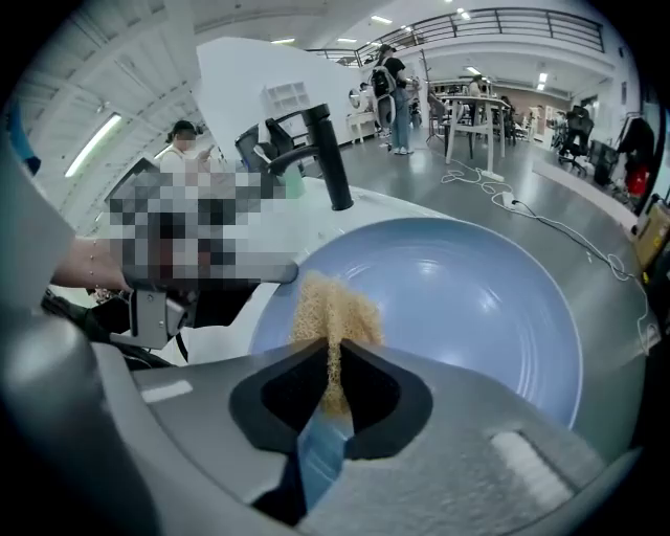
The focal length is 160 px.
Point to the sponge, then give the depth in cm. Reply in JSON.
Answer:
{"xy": [332, 319], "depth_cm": 11.0}

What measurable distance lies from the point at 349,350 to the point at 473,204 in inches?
53.59

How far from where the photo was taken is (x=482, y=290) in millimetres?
106

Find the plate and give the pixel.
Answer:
(471, 304)

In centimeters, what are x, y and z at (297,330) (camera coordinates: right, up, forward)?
(-2.9, -5.2, 11.6)

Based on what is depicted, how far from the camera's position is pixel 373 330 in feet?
0.36

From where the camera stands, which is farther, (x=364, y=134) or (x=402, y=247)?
(x=364, y=134)

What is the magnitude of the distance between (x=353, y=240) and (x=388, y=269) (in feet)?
0.16

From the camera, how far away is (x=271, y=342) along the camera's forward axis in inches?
4.74

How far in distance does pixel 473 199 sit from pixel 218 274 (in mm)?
1480

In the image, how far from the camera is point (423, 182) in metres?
1.27

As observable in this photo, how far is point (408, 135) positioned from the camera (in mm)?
1751

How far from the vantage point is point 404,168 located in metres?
1.60

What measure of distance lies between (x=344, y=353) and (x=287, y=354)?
34mm

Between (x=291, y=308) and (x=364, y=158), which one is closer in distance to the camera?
(x=291, y=308)

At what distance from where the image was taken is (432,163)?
1.49 meters

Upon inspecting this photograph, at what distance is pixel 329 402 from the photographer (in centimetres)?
9.5

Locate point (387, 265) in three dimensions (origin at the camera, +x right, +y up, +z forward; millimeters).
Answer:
(54, -2, 156)

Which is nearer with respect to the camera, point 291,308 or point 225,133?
point 291,308
